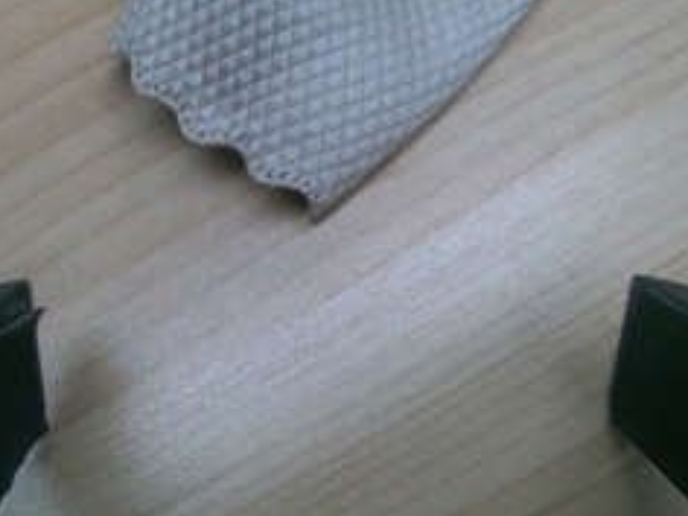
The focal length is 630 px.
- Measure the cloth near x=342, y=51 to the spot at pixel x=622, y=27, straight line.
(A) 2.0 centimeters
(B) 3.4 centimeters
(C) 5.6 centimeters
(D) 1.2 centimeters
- C
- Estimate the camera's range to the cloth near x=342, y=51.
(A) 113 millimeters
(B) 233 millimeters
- A
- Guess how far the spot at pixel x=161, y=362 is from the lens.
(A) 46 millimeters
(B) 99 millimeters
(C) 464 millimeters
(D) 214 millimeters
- B
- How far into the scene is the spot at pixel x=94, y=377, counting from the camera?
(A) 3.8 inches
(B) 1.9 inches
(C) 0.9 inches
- A
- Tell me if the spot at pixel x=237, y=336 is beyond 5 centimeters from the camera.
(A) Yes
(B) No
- A
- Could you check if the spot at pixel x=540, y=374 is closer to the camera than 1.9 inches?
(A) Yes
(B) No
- B
